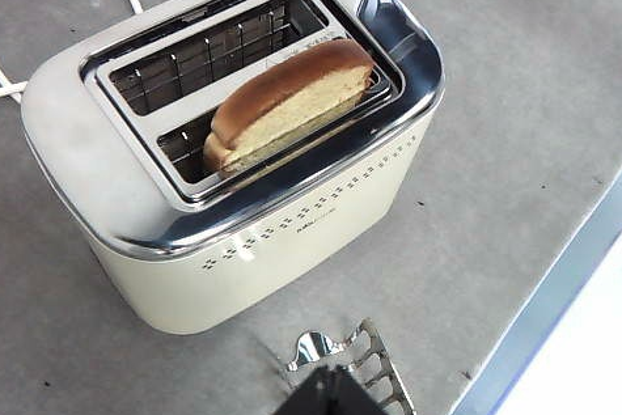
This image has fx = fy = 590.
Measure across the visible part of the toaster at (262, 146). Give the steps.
Real span ~ 21.5 cm
Endpoints: (172, 0), (329, 254)
Apparent span = sqrt((329 - 172)**2 + (254 - 0)**2) = 299 px
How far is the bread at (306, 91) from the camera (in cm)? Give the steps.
Real span ~ 10.5 cm
Endpoints: (204, 149), (368, 56)
Apparent span = sqrt((368 - 204)**2 + (149 - 56)**2) = 189 px
Distance = focal length * real span / apparent span = 590 * 10.5 / 189 = 32.8 cm
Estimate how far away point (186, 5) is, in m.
0.375
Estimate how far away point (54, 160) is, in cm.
32.2
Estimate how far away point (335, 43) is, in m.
0.323
